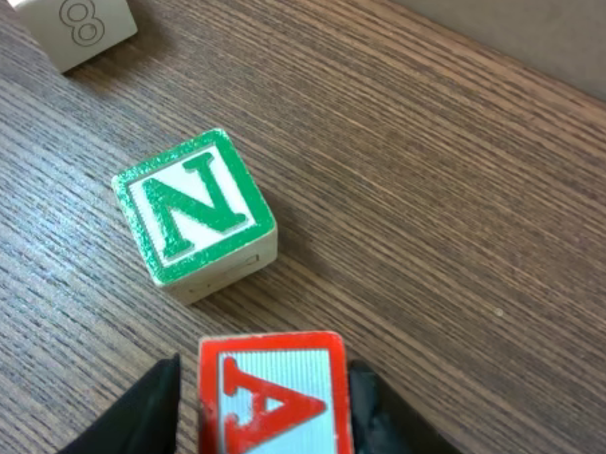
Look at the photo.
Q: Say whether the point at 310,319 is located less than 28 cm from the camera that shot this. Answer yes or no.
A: Yes
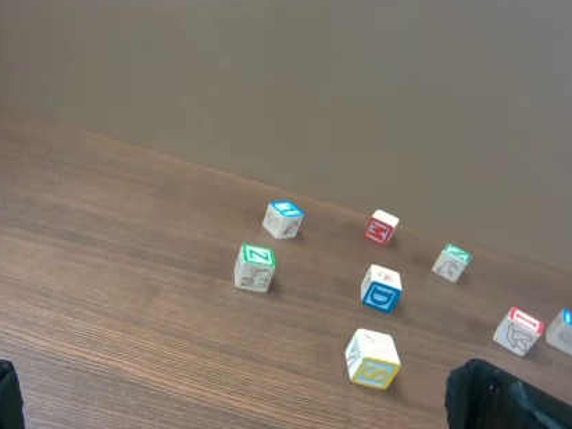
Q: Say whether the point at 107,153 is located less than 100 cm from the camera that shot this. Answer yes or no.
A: Yes
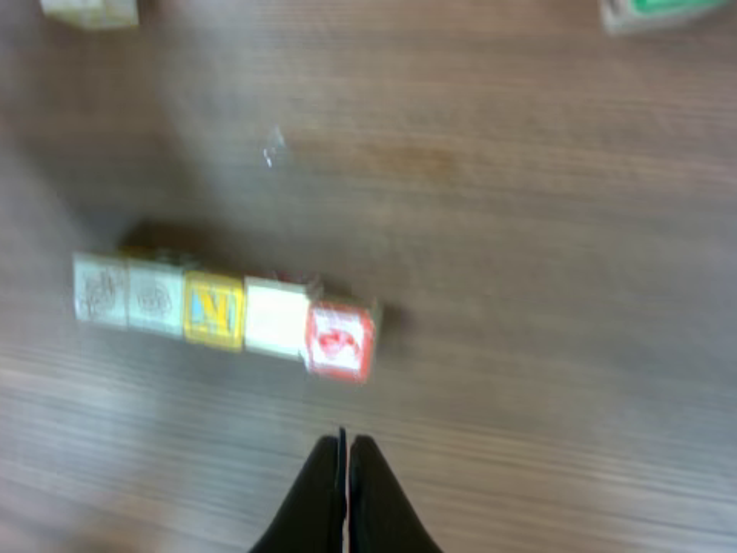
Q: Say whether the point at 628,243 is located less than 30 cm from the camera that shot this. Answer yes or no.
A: Yes
